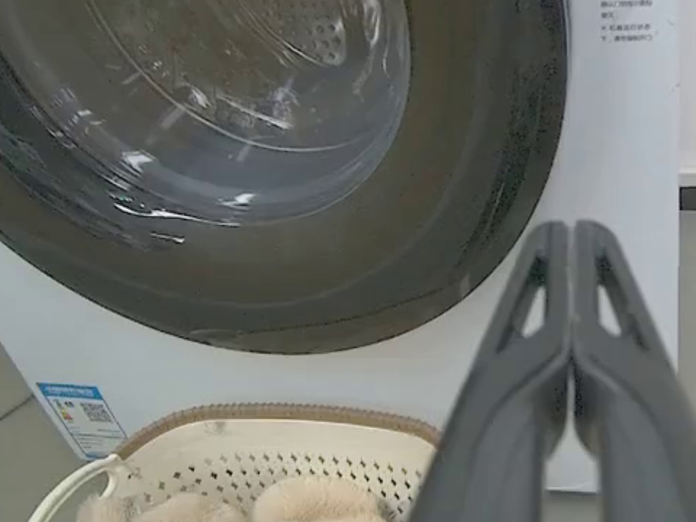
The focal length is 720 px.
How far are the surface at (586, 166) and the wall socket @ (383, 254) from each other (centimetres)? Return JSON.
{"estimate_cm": null}
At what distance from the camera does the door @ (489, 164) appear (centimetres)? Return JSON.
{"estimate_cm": 41.5}
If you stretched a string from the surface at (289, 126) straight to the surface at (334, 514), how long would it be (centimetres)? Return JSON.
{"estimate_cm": 32.4}
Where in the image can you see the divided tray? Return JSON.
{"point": null}
